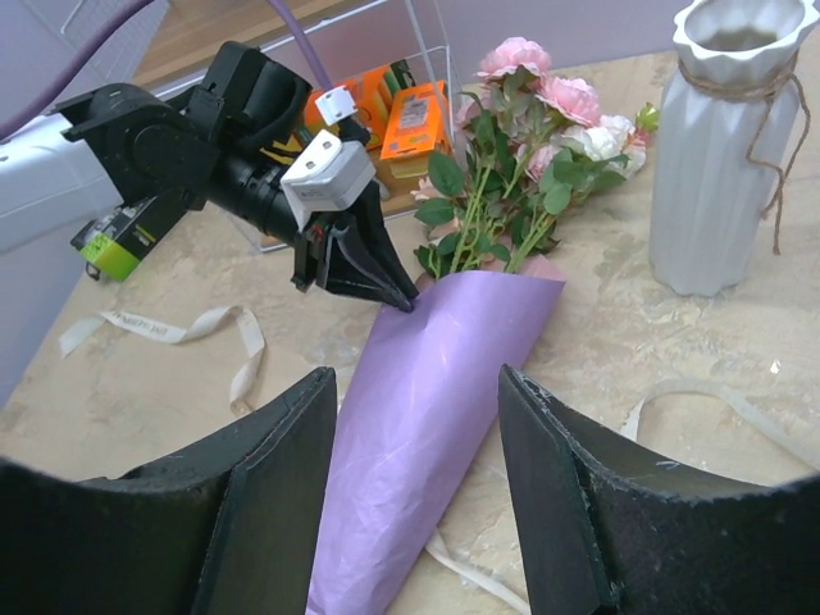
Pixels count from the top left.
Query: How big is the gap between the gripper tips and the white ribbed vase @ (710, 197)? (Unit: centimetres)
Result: Roughly 30.2 cm.
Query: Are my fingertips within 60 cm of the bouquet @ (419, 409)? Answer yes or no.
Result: yes
